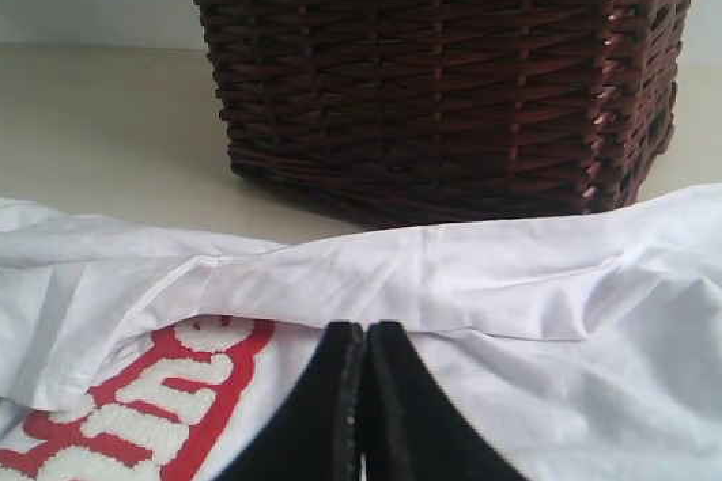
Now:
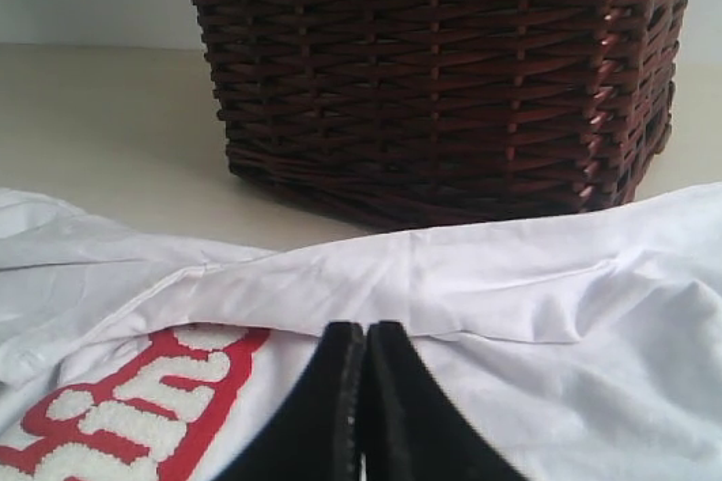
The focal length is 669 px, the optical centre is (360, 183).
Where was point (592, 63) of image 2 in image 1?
[595, 63]
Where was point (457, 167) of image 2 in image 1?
[460, 167]
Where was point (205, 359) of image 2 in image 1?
[208, 361]
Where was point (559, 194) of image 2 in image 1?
[562, 195]
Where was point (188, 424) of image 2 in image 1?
[190, 427]
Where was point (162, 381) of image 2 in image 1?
[164, 383]
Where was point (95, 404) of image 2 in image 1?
[97, 407]
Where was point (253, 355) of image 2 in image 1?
[256, 356]
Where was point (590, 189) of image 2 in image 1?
[593, 190]
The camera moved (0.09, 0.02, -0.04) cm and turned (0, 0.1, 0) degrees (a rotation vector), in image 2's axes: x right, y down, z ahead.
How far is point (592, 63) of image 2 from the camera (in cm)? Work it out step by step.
Match in image 1: (595, 63)
Lens distortion: small
With the camera's turn undone = (595, 63) rotated by (0, -0.1, 0) degrees = (594, 63)
Parallax in x = 594 - 592 = 2 px, too small to triangulate
Depth by eye ≈ 31.7 cm
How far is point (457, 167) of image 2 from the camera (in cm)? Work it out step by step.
Match in image 1: (460, 167)
Lens distortion: small
With the camera's turn undone = (460, 167) rotated by (0, -0.1, 0) degrees = (459, 167)
Parallax in x = 459 - 457 = 2 px, too small to triangulate
Depth by eye ≈ 38.4 cm
